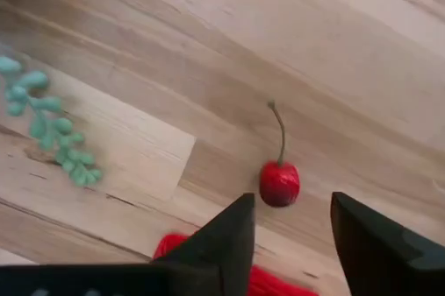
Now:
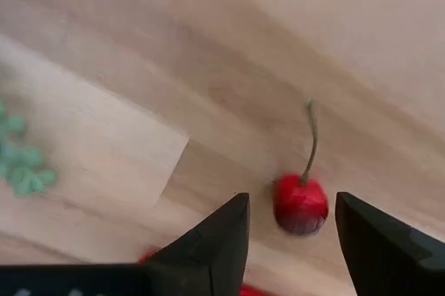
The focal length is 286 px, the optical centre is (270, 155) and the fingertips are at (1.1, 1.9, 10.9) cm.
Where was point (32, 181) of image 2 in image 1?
[87, 176]
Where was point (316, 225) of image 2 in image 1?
[291, 198]
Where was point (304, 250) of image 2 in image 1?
[287, 223]
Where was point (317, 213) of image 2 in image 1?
[292, 188]
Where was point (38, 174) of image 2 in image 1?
[90, 171]
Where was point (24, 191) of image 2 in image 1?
[81, 182]
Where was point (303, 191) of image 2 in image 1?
[280, 172]
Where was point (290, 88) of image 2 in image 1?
[263, 96]
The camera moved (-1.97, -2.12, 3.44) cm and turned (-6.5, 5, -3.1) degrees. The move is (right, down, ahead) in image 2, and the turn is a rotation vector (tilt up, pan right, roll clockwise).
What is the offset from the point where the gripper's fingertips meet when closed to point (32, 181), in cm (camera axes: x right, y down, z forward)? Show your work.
Same point in image 1: (87, 176)
Lens distortion: small
Without the rotation = (87, 176) rotated by (6.5, -5, 3.1) degrees = (50, 133)
Shift in y = 133 - 181 = -48 px
Pixels from centre = 133 - 155 = -22 px
Depth = (focal length × move down - pixels from centre × move ahead) / shift = (286 × (-2.12) - (-22) × 3.44) / (-48) = (-606.32 - (-75.68)) / (-48) = -530.64 / (-48) = 11.1 cm
Right of the camera = (x - centre x) × depth / focal length = (32 - 270) × 11.1 / 286 = -9.2 cm
Down from the camera = (y - centre y) × depth / focal length = (181 - 155) × 11.1 / 286 = 1.0 cm
Offset = (right, down, depth) - fingertips = (-9.2, 1.0, 11.1) - (1.1, 1.9, 10.9) = (-10.3, -0.9, 0.2) cm
Between the fingers? no
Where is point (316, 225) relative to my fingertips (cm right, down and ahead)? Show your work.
Same point in image 1: (291, 198)
Lens distortion: small
Without the rotation = (291, 198) rotated by (6.5, -5, 3.1) degrees = (264, 166)
Shift in y = 166 - 225 = -59 px
Pixels from centre = 166 - 155 = 11 px
Depth = (focal length × move down - pixels from centre × move ahead) / shift = (286 × (-2.12) - 11 × 3.44) / (-59) = (-606.32 - 37.84) / (-59) = -644.16 / (-59) = 10.9 cm
Right of the camera = (x - centre x) × depth / focal length = (316 - 270) × 10.9 / 286 = 1.8 cm
Down from the camera = (y - centre y) × depth / focal length = (225 - 155) × 10.9 / 286 = 2.7 cm
Offset = (right, down, depth) - fingertips = (1.8, 2.7, 10.9) - (1.1, 1.9, 10.9) = (0.7, 0.8, 0.0) cm
Between the fingers? yes
